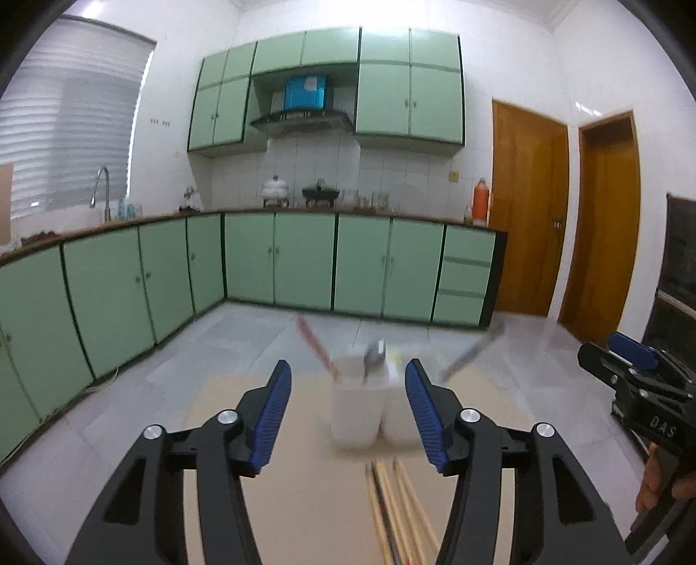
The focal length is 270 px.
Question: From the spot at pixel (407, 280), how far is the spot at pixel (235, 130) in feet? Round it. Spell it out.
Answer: six feet

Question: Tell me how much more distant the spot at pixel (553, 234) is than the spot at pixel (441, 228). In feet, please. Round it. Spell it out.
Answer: one foot

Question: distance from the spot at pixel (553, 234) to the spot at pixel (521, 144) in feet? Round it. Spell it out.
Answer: three feet

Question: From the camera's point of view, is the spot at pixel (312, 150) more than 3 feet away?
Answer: yes

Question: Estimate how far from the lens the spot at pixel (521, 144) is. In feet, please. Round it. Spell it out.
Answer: six feet

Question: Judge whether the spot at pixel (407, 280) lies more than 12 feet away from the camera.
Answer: no

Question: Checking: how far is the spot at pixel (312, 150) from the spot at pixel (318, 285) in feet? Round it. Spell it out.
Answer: four feet

